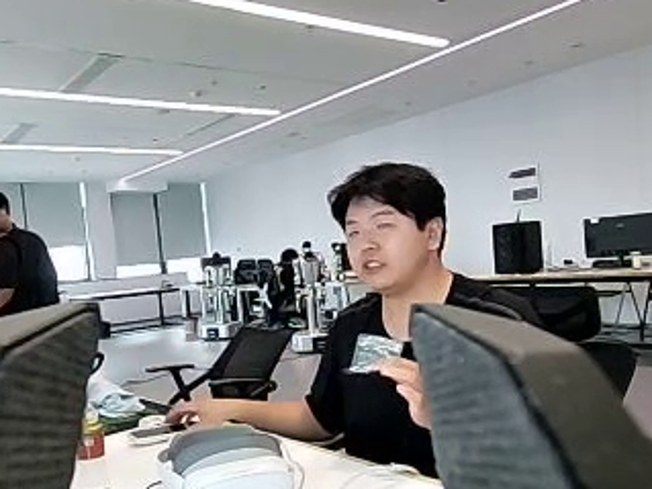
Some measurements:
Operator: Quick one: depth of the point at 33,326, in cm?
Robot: 7.5
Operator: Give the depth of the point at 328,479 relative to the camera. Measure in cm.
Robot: 93.7
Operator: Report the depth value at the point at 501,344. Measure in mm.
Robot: 74
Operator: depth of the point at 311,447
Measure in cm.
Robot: 108.9
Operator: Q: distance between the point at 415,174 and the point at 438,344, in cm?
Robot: 97.2
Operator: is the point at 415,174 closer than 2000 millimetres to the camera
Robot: Yes
